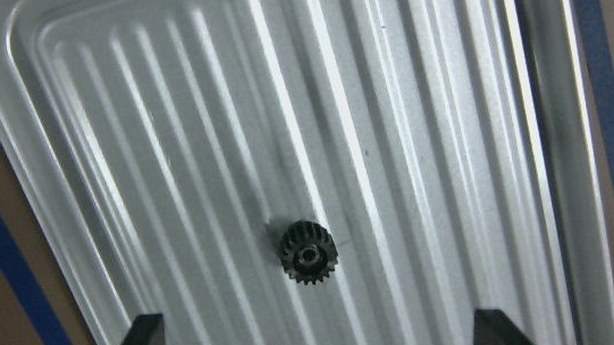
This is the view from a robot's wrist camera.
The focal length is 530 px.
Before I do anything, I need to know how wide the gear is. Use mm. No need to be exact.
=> 21 millimetres
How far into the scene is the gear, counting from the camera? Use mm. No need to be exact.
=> 200 millimetres
